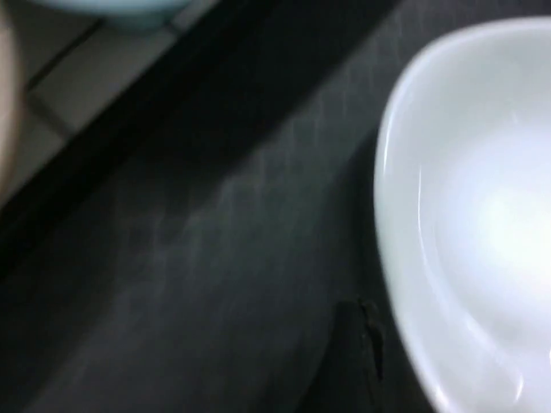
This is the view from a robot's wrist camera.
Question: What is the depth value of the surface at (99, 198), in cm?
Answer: It's about 15.7 centimeters away.

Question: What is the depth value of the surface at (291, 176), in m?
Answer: Looks like 0.171 meters.

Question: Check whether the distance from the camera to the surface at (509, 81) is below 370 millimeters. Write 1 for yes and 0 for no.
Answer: 1

